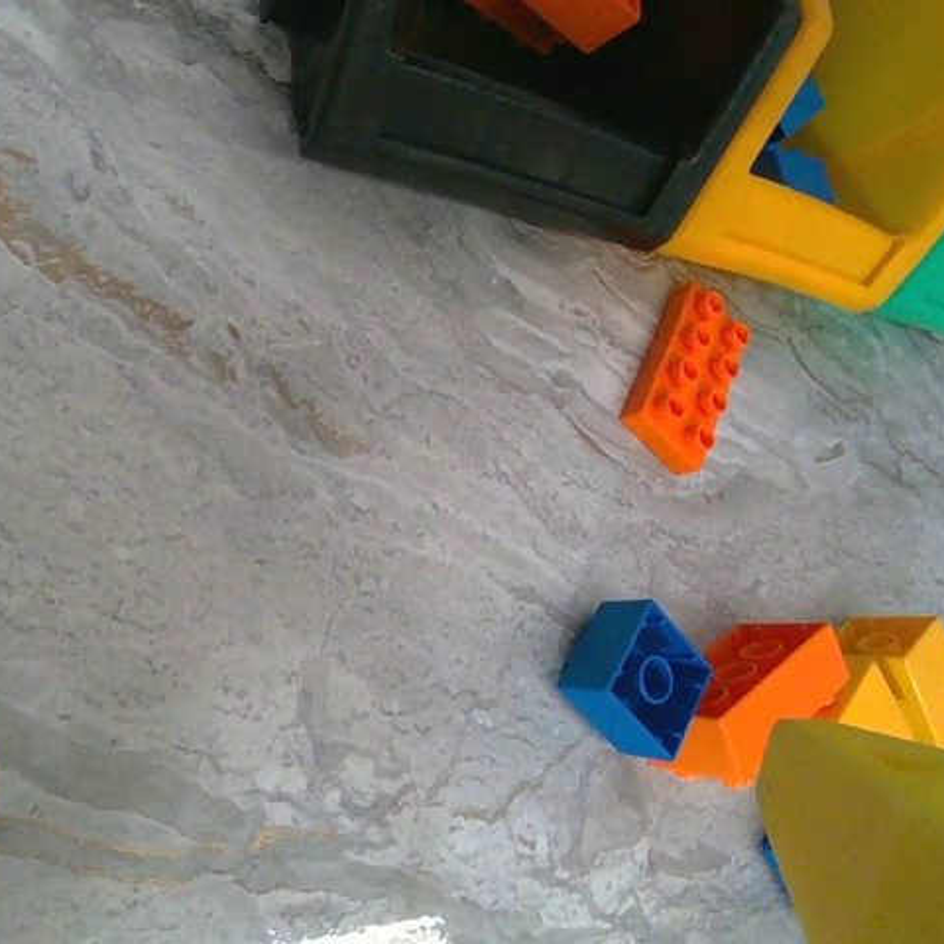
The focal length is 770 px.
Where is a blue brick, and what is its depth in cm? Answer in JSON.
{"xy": [636, 677], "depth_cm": 20.8}
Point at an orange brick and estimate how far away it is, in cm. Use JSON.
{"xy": [679, 398], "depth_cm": 24.9}
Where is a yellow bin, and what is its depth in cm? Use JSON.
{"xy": [897, 67], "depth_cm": 28.1}
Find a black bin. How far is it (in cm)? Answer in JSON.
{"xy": [600, 142], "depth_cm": 20.5}
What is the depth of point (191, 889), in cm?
16.1
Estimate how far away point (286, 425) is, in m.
0.192
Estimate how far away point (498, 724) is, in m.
0.208
